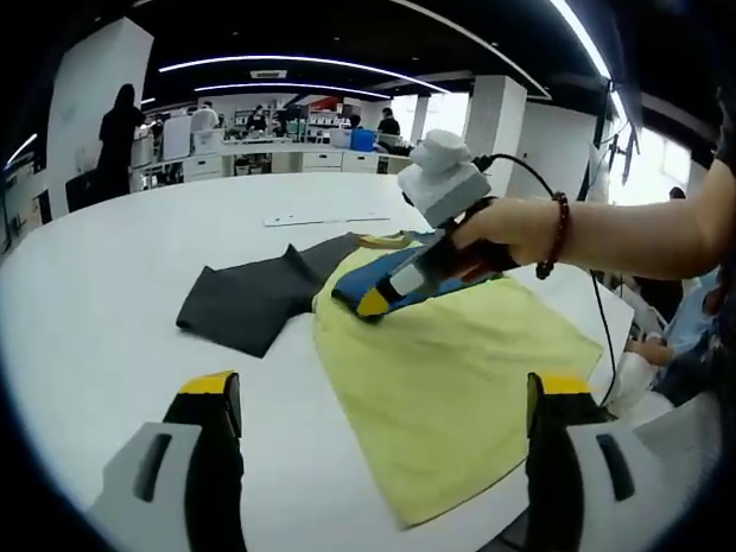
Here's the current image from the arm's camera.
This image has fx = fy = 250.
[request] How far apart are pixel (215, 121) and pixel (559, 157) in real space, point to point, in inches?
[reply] 245.1
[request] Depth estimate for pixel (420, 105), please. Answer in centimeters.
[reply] 559.4
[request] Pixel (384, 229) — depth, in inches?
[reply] 21.0
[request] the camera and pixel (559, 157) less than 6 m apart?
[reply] Yep
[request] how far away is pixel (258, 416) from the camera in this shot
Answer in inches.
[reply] 6.6
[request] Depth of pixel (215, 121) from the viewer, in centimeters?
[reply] 300.8
